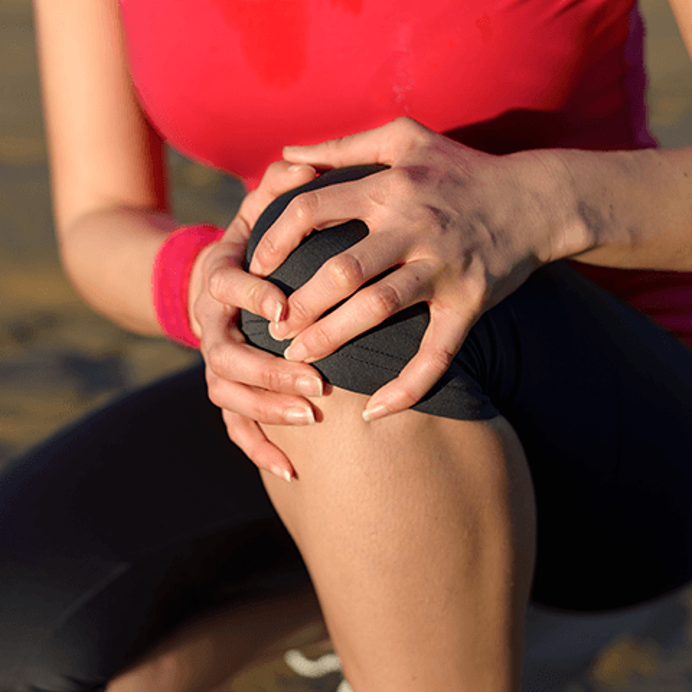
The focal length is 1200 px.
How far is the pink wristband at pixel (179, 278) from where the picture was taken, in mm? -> around 747 mm
